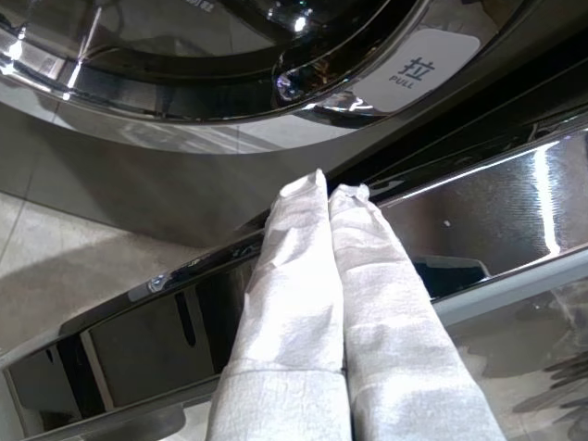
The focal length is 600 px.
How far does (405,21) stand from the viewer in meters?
0.417

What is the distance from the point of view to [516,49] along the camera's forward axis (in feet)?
1.612

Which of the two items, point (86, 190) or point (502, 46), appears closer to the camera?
point (502, 46)

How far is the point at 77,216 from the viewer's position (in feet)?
2.864

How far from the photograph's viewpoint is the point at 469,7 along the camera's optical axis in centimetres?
40.4

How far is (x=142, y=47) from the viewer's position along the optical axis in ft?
1.639

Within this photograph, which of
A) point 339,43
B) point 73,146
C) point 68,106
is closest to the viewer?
point 339,43

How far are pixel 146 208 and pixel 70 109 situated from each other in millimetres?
286

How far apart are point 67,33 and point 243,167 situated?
245 mm

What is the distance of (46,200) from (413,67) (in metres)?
0.587

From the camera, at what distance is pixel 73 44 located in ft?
1.641

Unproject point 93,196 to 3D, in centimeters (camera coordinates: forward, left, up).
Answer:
(80.0, 27.2, 3.2)

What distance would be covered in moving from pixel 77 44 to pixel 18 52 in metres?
0.051

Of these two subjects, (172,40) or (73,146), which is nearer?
(172,40)

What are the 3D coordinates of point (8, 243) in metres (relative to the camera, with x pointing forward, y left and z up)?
(0.815, 0.396, -0.031)

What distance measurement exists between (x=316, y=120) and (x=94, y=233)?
493 mm

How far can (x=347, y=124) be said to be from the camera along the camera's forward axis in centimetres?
51.7

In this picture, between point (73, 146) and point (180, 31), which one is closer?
point (180, 31)

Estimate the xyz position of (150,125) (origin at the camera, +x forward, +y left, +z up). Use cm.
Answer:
(55.2, 13.4, 8.7)

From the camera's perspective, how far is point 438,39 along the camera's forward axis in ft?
1.405

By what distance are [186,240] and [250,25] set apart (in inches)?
20.17

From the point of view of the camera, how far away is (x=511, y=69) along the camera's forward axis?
1.757ft

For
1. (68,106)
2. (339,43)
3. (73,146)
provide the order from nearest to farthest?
(339,43) → (68,106) → (73,146)
